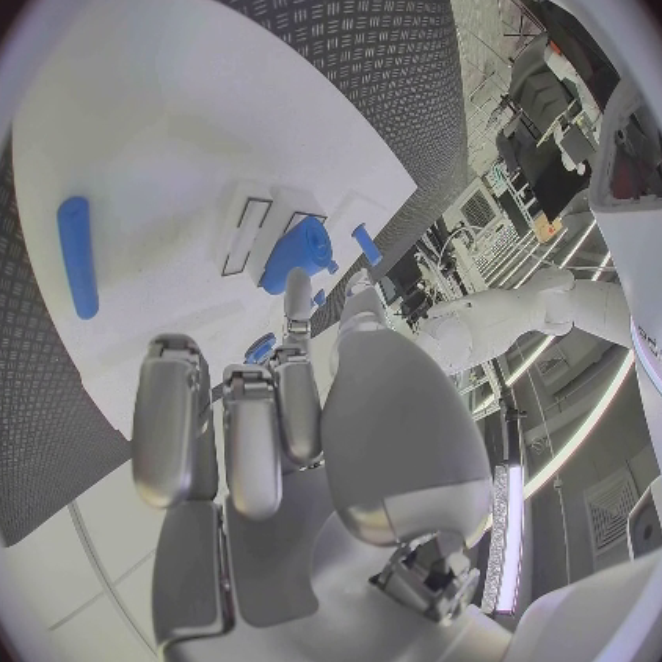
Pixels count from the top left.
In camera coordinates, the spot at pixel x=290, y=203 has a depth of 0.13 meters.
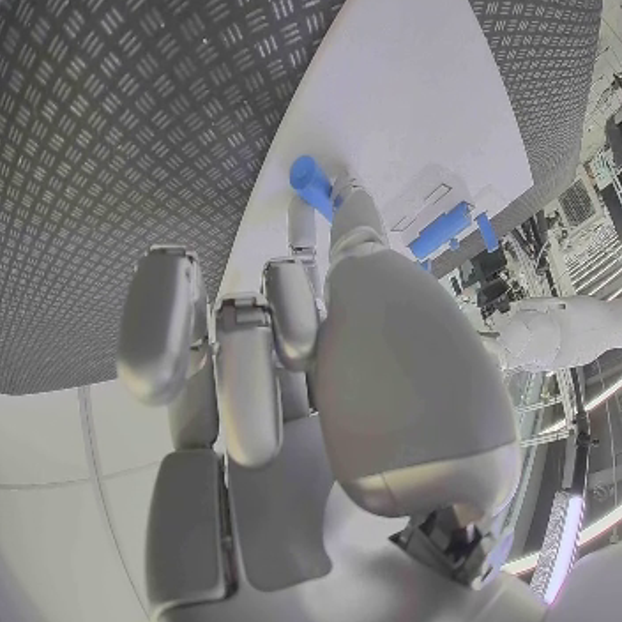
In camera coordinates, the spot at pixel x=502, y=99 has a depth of 0.09 meters.
